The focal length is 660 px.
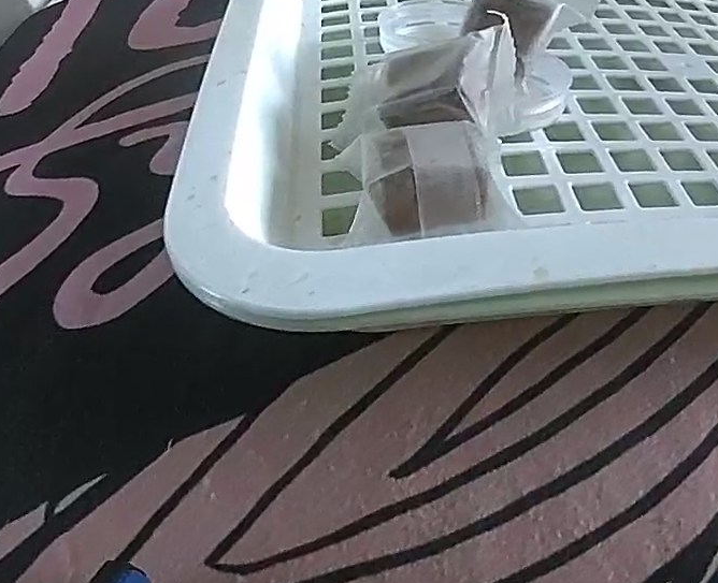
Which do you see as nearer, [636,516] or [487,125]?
[636,516]

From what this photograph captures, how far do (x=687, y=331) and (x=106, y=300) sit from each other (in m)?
0.145

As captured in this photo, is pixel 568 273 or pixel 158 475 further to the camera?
pixel 158 475

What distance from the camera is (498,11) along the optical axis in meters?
0.171

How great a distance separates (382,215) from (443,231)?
1.9 centimetres

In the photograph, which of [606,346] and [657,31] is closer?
[606,346]

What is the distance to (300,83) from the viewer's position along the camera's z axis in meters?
0.210

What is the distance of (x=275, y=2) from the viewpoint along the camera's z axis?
0.715ft

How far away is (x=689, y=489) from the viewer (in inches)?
4.49

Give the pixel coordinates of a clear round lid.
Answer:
[511, 87]

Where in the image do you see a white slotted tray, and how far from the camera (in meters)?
(532, 286), 0.105 meters

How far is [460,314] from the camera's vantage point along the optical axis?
0.108m

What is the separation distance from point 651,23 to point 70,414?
25.3cm

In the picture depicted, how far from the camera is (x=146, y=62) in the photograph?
26.3cm

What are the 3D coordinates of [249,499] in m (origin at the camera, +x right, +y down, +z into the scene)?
(-0.022, 0.040, 0.122)

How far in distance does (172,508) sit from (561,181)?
0.396ft

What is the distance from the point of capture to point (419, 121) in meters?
0.154

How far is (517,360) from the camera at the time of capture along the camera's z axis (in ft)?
0.459

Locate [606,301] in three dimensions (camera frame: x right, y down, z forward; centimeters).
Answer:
(4.2, 0.1, 10.8)
